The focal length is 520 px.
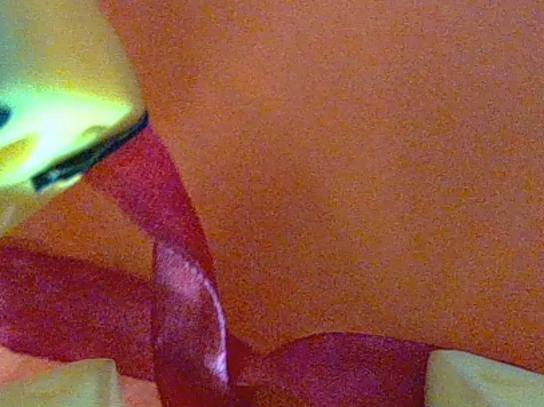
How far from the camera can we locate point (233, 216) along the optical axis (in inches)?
4.49

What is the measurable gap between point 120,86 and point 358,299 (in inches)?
2.73

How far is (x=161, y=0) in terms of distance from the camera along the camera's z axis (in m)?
0.11

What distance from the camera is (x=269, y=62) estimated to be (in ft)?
0.36

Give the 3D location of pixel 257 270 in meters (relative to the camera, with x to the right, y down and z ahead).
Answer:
(-0.003, 0.014, 0.115)

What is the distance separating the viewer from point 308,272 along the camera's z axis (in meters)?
0.11

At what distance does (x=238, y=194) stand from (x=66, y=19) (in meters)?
0.06

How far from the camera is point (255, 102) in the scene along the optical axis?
0.11 metres

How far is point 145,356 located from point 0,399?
0.132ft

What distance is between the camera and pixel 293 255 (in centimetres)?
11.3

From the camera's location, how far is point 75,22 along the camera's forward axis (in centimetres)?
6.0

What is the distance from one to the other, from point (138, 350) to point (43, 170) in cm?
6.1

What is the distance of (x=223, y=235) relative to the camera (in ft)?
0.38

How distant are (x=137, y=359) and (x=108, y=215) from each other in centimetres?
3.3

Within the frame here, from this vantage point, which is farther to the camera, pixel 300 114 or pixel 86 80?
pixel 300 114

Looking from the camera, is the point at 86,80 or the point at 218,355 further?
the point at 218,355

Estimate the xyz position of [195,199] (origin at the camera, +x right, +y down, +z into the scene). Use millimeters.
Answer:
(-17, -1, 114)

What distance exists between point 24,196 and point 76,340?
0.06 metres

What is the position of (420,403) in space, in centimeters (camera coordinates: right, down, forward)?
(2.9, 4.0, 10.6)

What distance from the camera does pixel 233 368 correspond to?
11.3 cm

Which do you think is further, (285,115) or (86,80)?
(285,115)
